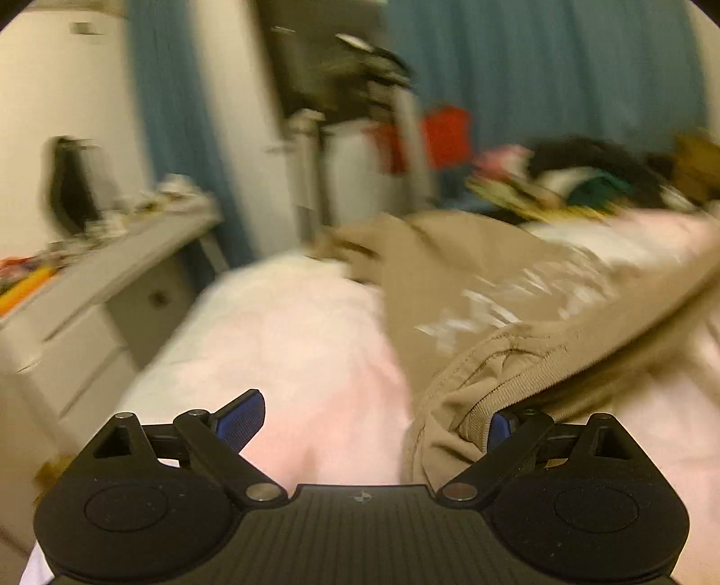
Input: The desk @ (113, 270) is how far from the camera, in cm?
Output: 89.4 centimeters
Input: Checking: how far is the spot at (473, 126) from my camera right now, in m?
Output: 1.195 meters
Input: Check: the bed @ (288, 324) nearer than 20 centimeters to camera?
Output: no
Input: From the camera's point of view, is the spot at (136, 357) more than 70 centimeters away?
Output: yes
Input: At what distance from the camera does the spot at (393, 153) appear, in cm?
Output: 94.5 centimeters
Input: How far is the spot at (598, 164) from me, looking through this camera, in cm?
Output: 82.7 centimeters
